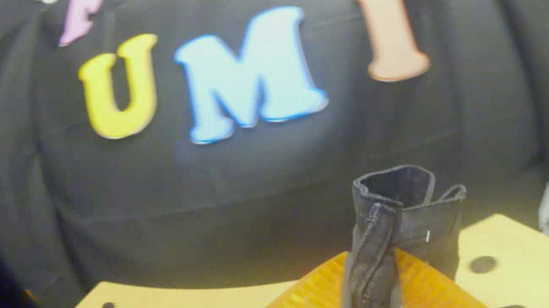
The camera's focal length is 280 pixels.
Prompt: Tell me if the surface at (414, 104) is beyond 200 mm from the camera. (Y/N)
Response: Y

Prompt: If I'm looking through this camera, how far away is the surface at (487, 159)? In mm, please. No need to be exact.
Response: 545 mm from the camera.

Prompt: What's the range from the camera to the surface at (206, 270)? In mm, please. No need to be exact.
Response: Roughly 668 mm from the viewpoint.

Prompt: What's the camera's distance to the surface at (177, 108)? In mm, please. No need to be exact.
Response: Somewhere near 634 mm.

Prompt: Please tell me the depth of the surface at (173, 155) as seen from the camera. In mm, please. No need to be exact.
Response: Maybe 650 mm.

